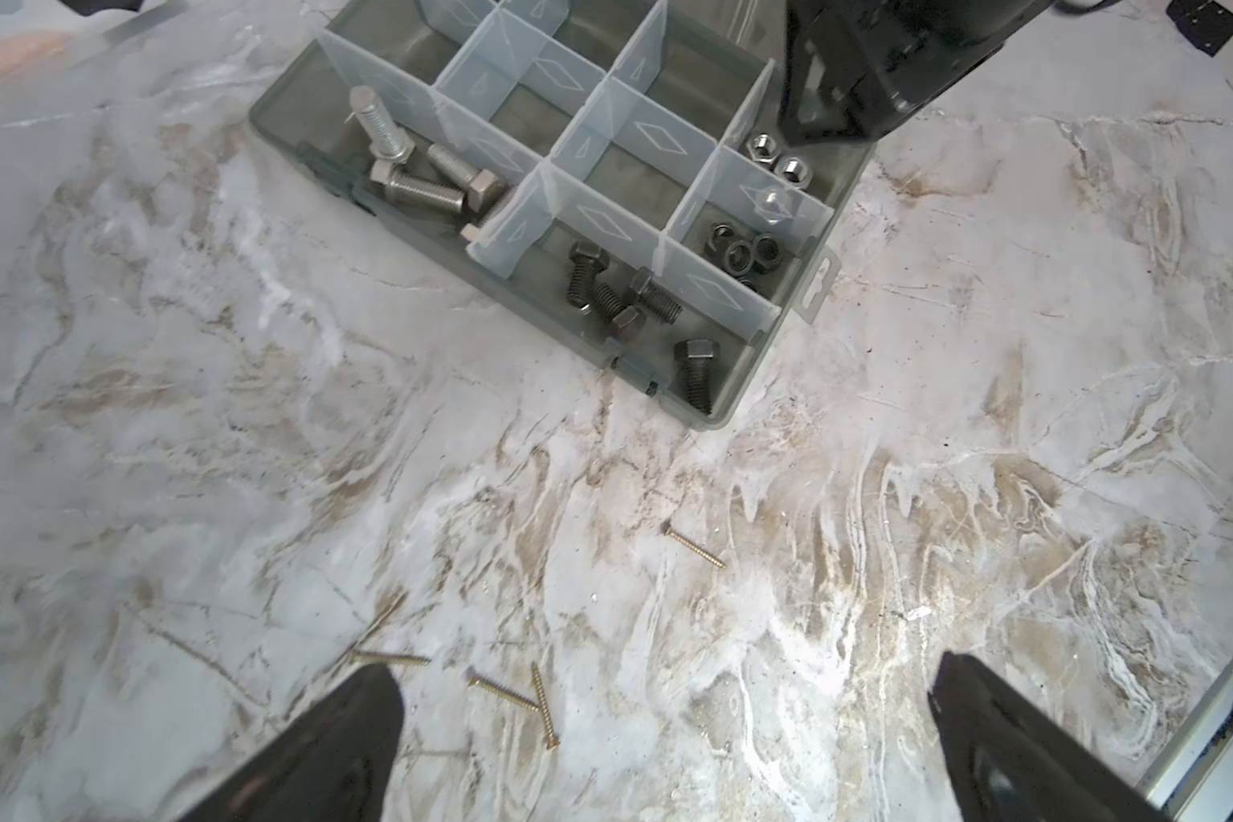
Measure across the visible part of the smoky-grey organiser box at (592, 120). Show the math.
Actual size ~ 19.3 cm
Opposite edges: (483, 289), (669, 2)
Apparent size = sqrt((669 - 483)**2 + (289 - 2)**2) = 342 px
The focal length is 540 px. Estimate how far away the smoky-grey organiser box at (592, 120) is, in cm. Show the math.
Depth = focal length * actual size / apparent size = 540 * 19.3 / 342 = 30.5 cm
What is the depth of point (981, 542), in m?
0.324
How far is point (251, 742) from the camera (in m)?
0.270
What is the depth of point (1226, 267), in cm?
38.1
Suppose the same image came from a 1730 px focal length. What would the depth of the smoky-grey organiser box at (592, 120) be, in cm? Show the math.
Depth = focal length * actual size / apparent size = 1730 * 19.3 / 342 = 97.6 cm
